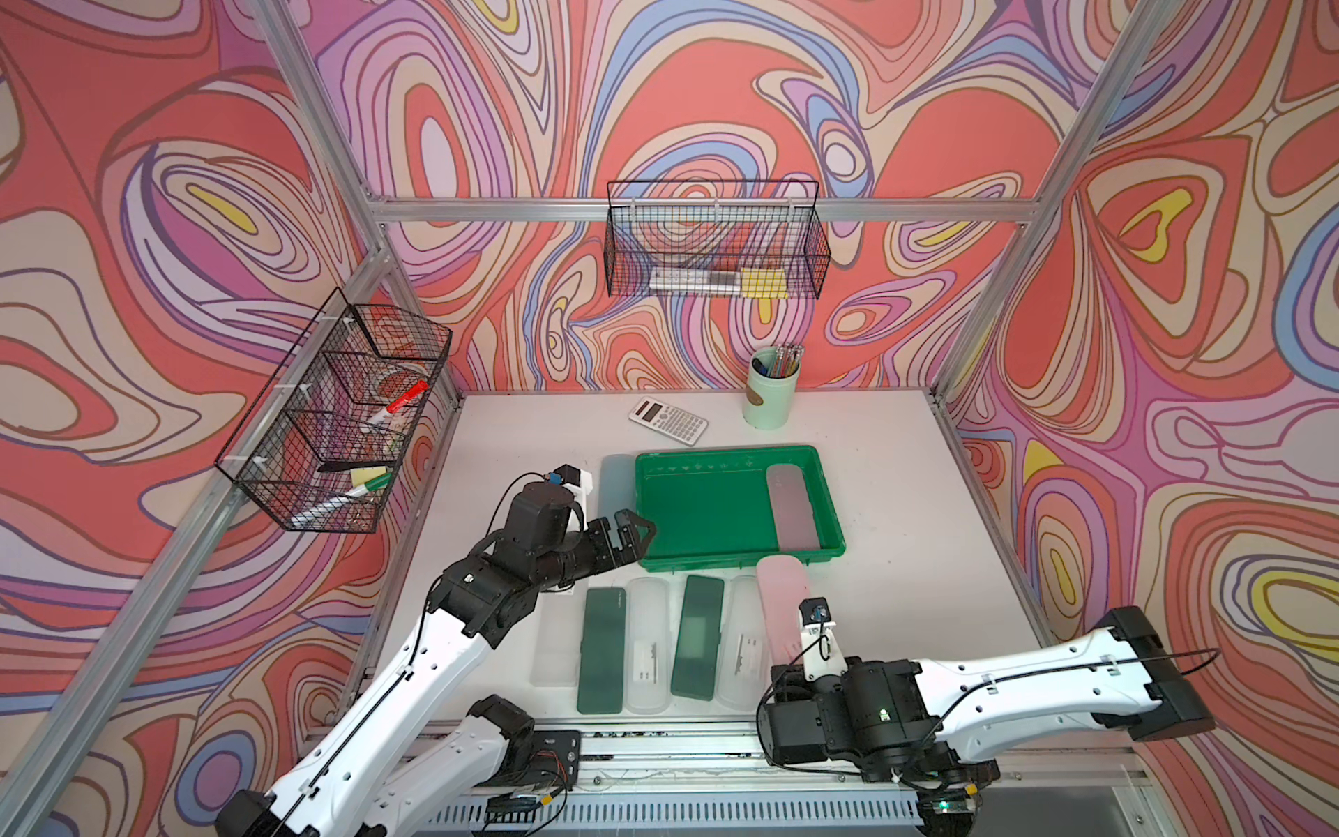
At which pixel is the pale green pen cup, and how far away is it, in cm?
(769, 401), 109.8 cm
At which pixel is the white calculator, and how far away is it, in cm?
(667, 420), 115.8 cm
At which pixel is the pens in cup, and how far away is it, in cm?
(784, 363), 107.1 cm
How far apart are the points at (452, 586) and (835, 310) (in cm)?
93.7
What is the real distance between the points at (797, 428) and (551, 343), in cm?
59.2
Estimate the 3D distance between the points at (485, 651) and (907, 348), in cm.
108.0
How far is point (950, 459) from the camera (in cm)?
110.6
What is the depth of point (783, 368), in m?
1.081
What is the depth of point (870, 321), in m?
1.133
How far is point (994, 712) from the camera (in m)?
0.439
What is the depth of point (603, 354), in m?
1.188
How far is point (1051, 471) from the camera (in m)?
0.912
